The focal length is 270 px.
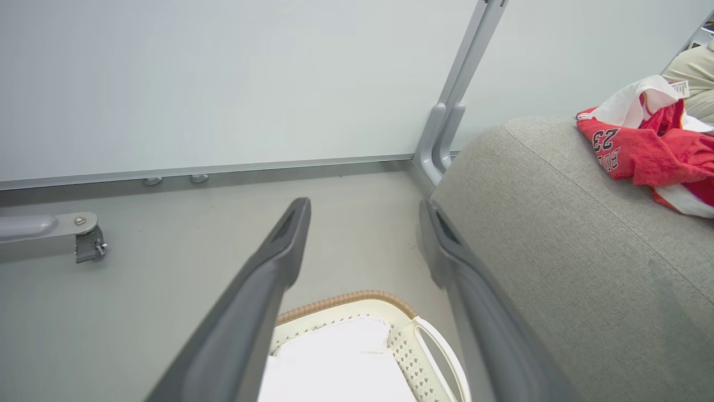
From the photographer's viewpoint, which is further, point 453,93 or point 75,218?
point 453,93

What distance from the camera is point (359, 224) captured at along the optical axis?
2.123 feet

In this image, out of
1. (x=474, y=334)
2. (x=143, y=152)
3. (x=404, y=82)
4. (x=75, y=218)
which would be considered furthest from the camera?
(x=404, y=82)

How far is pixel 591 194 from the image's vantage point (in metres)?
0.334

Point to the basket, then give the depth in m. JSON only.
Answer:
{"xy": [407, 347], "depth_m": 0.365}

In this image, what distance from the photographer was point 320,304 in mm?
338

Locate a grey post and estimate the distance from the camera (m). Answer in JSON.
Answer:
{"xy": [452, 112], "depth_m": 0.725}

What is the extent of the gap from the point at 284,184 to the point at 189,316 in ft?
1.162

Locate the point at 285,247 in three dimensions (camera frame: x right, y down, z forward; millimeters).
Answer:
(-21, 16, 79)

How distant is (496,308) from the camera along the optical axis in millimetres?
64

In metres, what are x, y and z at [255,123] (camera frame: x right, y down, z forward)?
(-0.208, -0.137, 0.547)

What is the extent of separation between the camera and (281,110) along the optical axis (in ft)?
1.796

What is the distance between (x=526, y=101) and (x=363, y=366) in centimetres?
83.5

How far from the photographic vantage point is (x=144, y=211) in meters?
0.547

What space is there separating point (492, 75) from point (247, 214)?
0.690m

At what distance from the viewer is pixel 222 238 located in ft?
1.783

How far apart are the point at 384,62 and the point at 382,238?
381mm

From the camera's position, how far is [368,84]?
58.2cm
